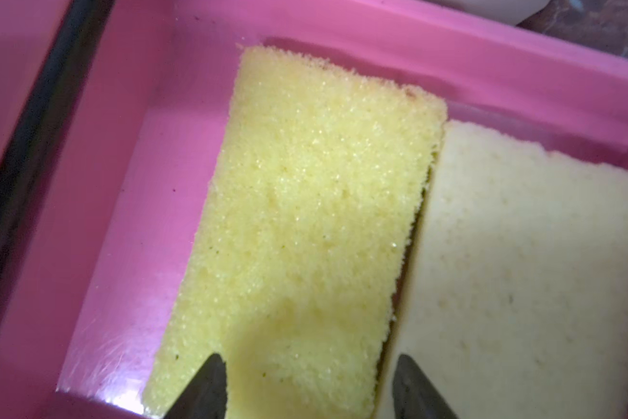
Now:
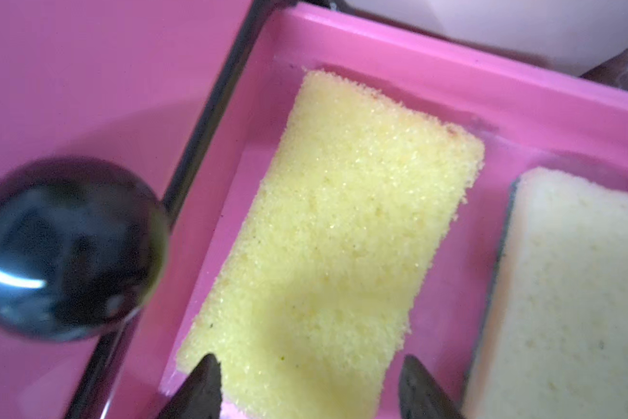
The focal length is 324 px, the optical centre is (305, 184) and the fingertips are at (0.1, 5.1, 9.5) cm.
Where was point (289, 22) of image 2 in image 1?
out of view
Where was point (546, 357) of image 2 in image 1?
[457, 316]
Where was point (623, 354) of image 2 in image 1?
[531, 306]
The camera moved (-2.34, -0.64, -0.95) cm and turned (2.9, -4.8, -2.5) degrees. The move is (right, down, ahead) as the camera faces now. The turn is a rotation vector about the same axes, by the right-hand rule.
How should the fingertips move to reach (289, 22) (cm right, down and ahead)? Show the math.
Match in image 1: out of view, so can't triangulate
Depth ≈ 11.5 cm
Right of the camera ≈ -0.6 cm
Down from the camera ≈ -5.4 cm
Offset = (right, down, depth) - fingertips = (-0.6, -5.4, 11.5) - (0.1, 5.1, 9.5) = (-0.7, -10.5, 2.0) cm
If I closed now, would that point be between the fingertips? no
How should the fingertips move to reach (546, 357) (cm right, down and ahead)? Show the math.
Match in image 1: (457, 316)
Lens distortion: small
Without the rotation = (457, 316) rotated by (-2.9, 4.8, 2.5) degrees = (489, 350)
Disparity in x = 489 - 546 = -57 px
Pixels from centre = 489 - 305 = 184 px
Depth = (focal length · move right - pixels from centre · move ahead) / disparity = (324 · (-2.34) - 184 · (-0.95)) / (-57) = (-758.16 - (-174.8)) / (-57) = -583.36 / (-57) = 10.2 cm
Right of the camera ≈ 7.6 cm
Down from the camera ≈ 5.1 cm
Offset = (right, down, depth) - fingertips = (7.6, 5.1, 10.2) - (0.1, 5.1, 9.5) = (7.5, 0.0, 0.7) cm
If I closed now, would that point be between the fingertips? no
